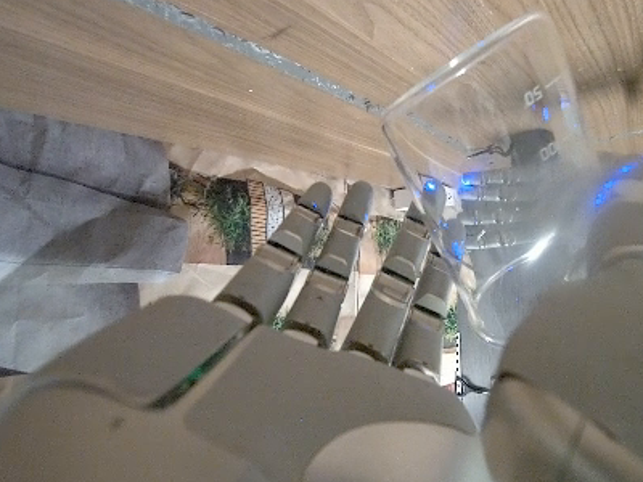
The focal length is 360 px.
**Question:** point (389, 29) vs point (618, 98), which is further away
1: point (389, 29)
2: point (618, 98)
**Answer:** 2

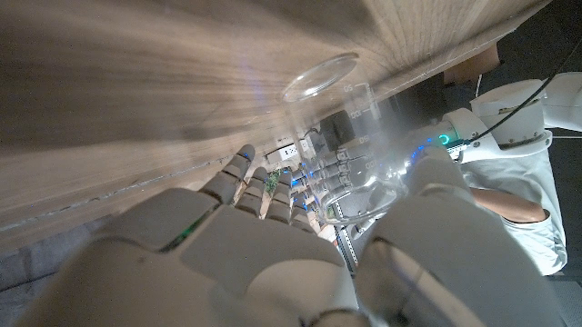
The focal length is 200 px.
**Question:** point (240, 18) vs point (374, 14), which is further away
1: point (374, 14)
2: point (240, 18)
**Answer:** 1

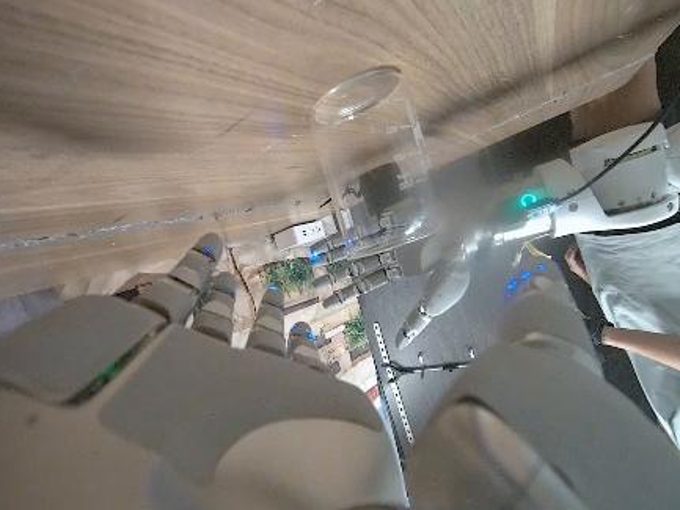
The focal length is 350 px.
**Question:** point (336, 29) vs point (198, 214), which is further away
1: point (198, 214)
2: point (336, 29)
**Answer:** 1

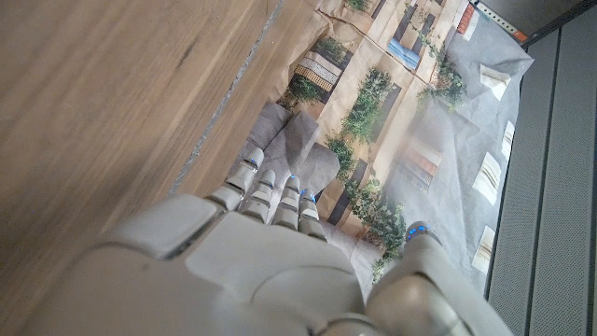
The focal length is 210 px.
**Question:** point (57, 245) vs point (482, 241), which is further away
1: point (482, 241)
2: point (57, 245)
**Answer:** 1

